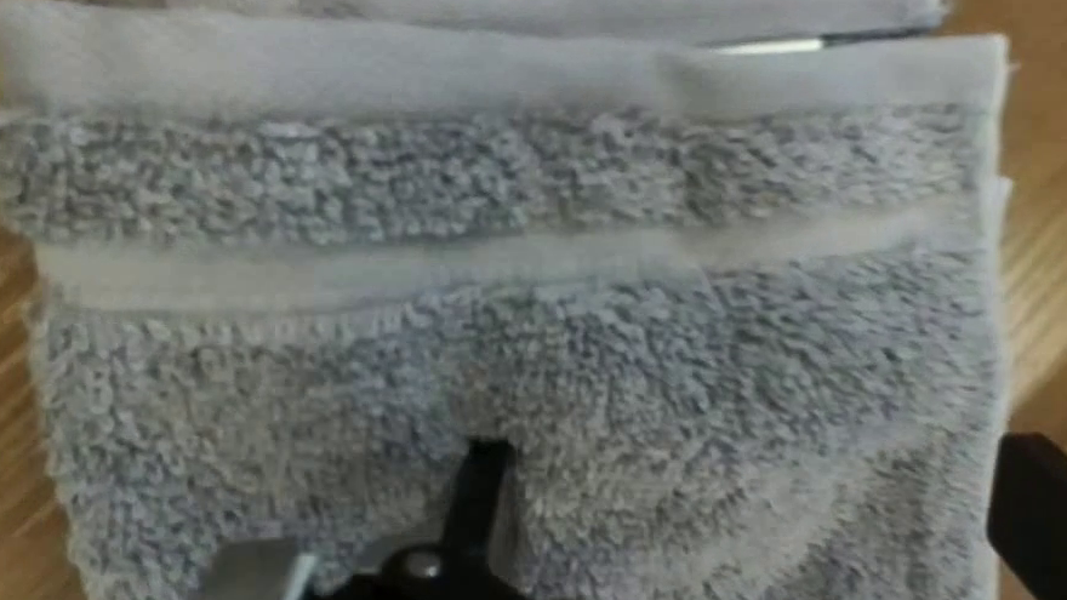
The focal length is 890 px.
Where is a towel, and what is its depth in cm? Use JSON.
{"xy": [429, 212], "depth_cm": 14.3}
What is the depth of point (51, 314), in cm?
13.3
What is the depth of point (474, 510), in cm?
12.9
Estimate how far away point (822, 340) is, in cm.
15.9
